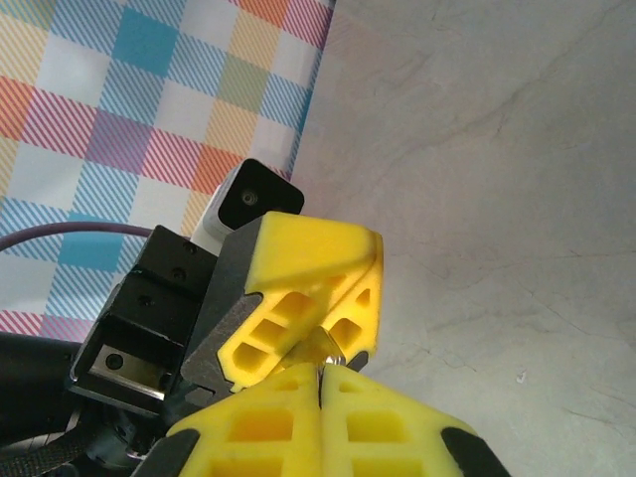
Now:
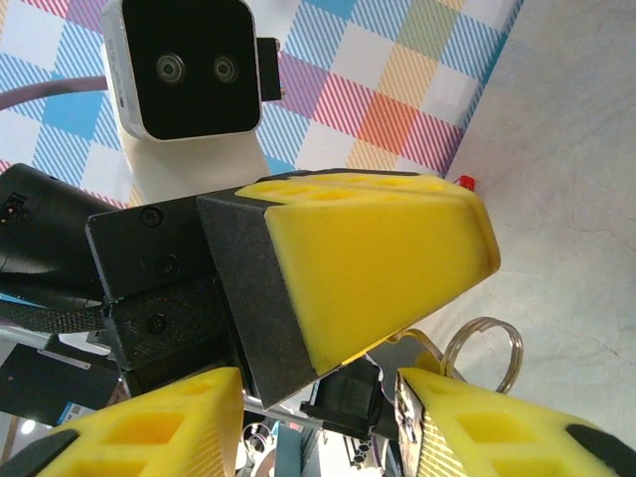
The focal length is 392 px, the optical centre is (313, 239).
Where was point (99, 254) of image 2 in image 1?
moved
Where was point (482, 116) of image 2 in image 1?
[303, 162]
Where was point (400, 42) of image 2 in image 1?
[220, 97]
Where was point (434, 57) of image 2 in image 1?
[254, 110]
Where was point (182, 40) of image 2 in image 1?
moved
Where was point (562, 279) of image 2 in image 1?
[384, 298]
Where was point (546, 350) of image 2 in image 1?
[383, 361]
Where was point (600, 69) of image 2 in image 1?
[381, 124]
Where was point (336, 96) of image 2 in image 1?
[163, 151]
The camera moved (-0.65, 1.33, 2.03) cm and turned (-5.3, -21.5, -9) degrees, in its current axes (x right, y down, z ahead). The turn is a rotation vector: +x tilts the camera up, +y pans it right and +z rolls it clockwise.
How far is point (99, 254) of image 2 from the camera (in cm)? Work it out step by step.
Match in image 1: it moved, so can't triangulate
Depth by eye ≈ 10.2 cm
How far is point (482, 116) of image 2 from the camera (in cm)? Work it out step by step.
Match in image 1: (303, 162)
Lens distortion: small
Without the rotation = (303, 162) rotated by (5.3, 21.5, 9) degrees = (474, 128)
Disparity in y = 128 - 116 = 12 px
Pixels from centre = 128 - 239 = -111 px
Depth = (focal length · move down - pixels from centre · move ahead) / disparity = (392 · 1.33 - (-111) · 2.03) / 12 = (521.36 - (-225.33)) / 12 = 746.69 / 12 = 62.2 cm
